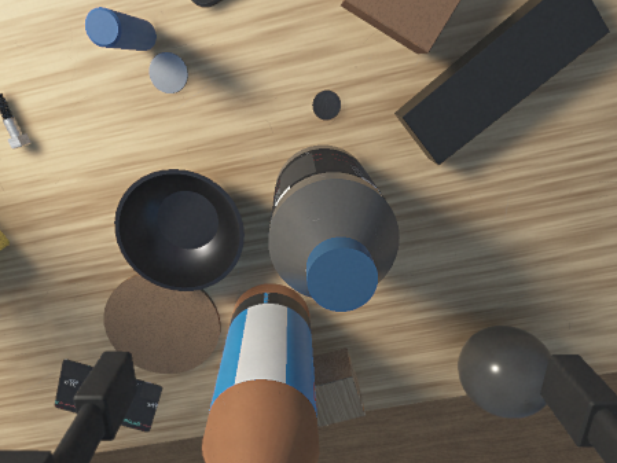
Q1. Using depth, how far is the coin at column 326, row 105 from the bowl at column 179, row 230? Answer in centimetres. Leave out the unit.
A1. 13.7

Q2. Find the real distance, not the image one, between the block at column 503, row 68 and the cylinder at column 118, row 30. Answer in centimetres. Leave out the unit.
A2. 21.7

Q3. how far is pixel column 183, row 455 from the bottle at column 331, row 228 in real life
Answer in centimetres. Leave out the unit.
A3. 168.7

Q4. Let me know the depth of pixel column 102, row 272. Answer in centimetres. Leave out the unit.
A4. 34.5

